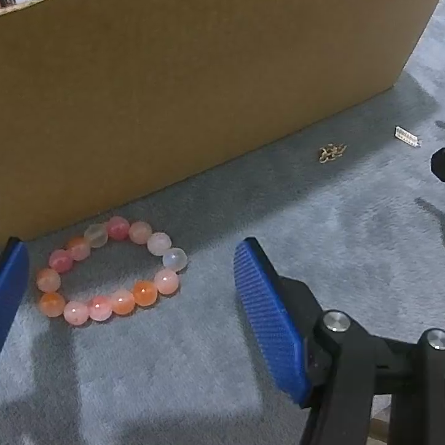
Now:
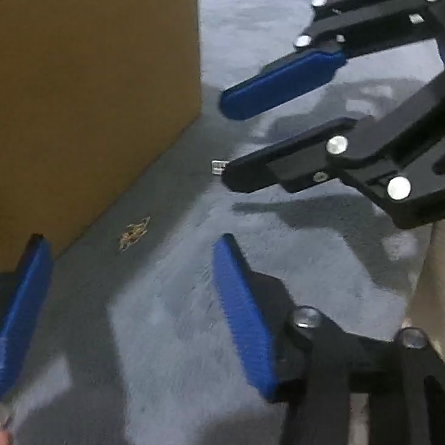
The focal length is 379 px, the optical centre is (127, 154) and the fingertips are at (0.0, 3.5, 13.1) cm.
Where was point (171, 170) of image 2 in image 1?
[362, 120]
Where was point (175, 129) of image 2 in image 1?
[369, 92]
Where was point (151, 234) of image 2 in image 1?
[342, 159]
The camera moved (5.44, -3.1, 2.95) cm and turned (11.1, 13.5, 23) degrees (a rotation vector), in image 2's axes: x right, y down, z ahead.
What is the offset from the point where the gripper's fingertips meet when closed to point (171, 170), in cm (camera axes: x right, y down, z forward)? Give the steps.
In image 1: (362, 120)
Lens distortion: too large to triangulate
Depth by eye: about 17.5 cm
Right of the camera = (x - centre x) * depth / focal length = (171 - 127) * 17.5 / 379 = 2.0 cm
Down from the camera = (y - centre y) * depth / focal length = (170 - 154) * 17.5 / 379 = 0.7 cm
From the fingertips = (right, down, depth) - fingertips = (2.0, 0.7, 17.5) - (0.0, 3.5, 13.1) = (2.0, -2.8, 4.4) cm
Between the fingers? no
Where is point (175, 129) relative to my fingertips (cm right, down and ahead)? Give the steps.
In image 1: (369, 92)
Lens distortion: too large to triangulate
Depth by eye: about 18.2 cm
Right of the camera = (x - centre x) * depth / focal length = (175 - 127) * 18.2 / 379 = 2.3 cm
Down from the camera = (y - centre y) * depth / focal length = (129 - 154) * 18.2 / 379 = -1.2 cm
From the fingertips = (right, down, depth) - fingertips = (2.3, -1.2, 18.2) - (0.0, 3.5, 13.1) = (2.3, -4.7, 5.1) cm
Between the fingers? no
